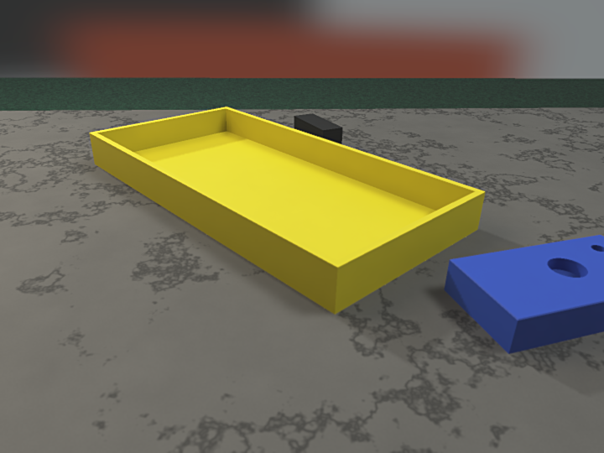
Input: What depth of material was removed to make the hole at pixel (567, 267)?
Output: about 8 mm
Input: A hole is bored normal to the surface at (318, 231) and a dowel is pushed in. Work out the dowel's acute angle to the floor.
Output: about 90 deg
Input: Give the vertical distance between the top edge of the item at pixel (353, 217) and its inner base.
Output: about 25 mm
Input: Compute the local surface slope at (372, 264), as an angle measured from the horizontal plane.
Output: about 90 deg
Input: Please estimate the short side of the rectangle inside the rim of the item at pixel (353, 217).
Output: about 140 mm
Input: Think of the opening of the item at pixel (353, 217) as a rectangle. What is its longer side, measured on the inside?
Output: about 292 mm
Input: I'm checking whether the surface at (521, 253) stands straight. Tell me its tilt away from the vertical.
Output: about 90 deg
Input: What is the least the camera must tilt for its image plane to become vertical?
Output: about 27 deg
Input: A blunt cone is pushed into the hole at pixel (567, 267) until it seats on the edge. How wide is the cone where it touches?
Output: about 20 mm
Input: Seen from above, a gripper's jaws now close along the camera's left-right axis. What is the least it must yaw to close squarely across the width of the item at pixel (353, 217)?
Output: about 44 deg
